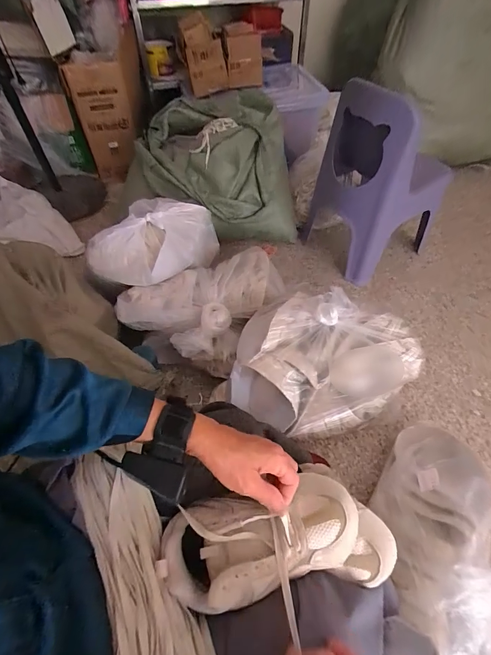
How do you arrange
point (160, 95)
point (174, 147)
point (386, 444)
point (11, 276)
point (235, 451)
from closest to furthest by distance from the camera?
point (235, 451) → point (11, 276) → point (386, 444) → point (174, 147) → point (160, 95)

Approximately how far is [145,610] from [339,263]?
1176mm

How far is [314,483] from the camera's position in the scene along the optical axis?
0.41 metres

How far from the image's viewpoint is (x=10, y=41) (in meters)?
1.54

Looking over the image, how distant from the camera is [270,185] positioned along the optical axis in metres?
1.21

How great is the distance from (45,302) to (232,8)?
5.106 ft

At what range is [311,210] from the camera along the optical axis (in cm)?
129.8

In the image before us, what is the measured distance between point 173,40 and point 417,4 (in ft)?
3.13

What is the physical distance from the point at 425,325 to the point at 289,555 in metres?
0.98

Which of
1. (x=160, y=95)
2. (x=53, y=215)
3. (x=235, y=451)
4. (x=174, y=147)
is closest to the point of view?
(x=235, y=451)

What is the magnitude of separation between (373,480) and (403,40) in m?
1.73

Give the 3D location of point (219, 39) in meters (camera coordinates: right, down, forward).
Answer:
(-0.092, -1.012, 1.143)

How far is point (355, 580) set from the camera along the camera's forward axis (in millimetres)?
381

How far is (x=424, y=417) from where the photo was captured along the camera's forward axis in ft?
2.95

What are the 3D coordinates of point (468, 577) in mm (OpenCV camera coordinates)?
(338, 378, 492)

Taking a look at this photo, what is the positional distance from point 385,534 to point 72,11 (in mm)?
2290

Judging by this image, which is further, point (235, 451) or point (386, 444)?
point (386, 444)

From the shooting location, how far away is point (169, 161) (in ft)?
3.94

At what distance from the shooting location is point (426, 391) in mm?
952

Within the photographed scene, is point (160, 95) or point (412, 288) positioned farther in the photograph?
point (160, 95)

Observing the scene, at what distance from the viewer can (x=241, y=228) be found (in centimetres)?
125.7

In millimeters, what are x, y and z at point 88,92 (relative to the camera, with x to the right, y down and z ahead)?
(-685, -1024, 1418)

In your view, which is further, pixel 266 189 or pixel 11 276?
pixel 266 189
